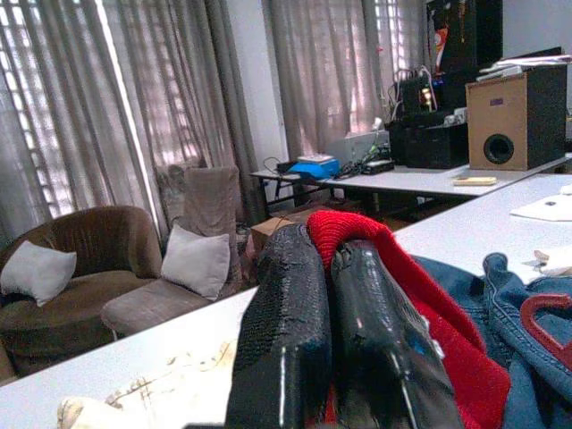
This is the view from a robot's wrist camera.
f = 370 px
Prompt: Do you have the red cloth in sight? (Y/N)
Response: Y

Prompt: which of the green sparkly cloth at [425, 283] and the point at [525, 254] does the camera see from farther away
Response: no green sparkly cloth in view

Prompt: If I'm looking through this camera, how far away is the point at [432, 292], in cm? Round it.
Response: 11 cm

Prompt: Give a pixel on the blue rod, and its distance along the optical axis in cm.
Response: no blue rod in view

